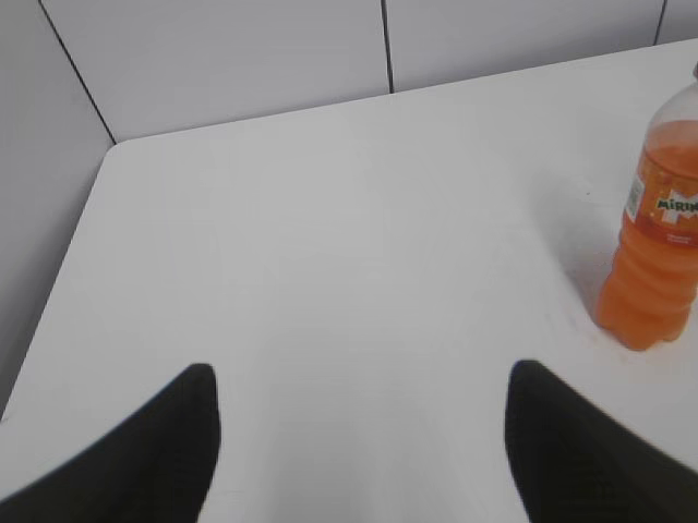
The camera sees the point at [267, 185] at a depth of 24.1 inches.
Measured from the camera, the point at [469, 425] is 14.6 inches away.
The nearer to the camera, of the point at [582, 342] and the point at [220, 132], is the point at [582, 342].
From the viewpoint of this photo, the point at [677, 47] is 27.3 inches away.
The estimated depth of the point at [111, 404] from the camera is 16.8 inches.
